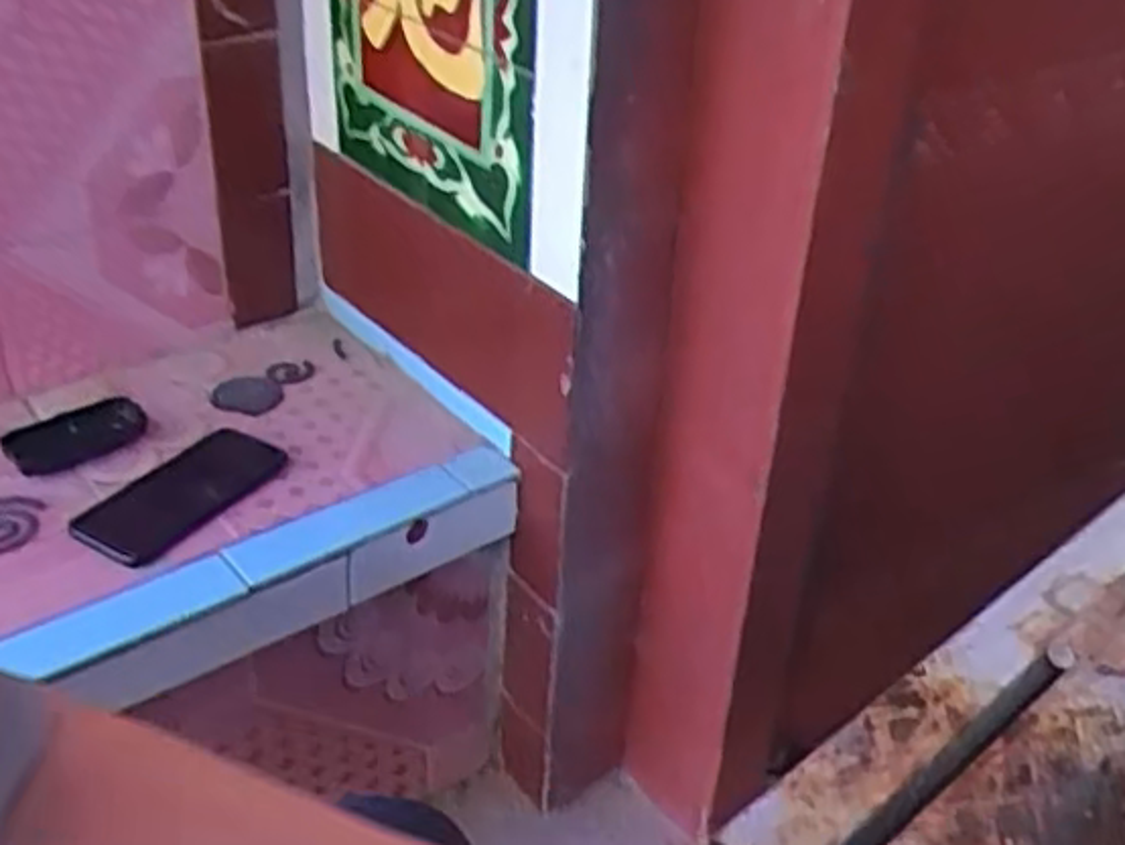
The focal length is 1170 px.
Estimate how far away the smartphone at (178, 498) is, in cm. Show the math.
Edges: (94, 550), (268, 442)
True span across the line of sight ~ 16.2 cm
Span in the image = sqrt((268 - 94)**2 + (550 - 442)**2) = 205 px
Distance from the camera = focal length * true span / span in the image = 1170 * 16.2 / 205 = 92.5 cm
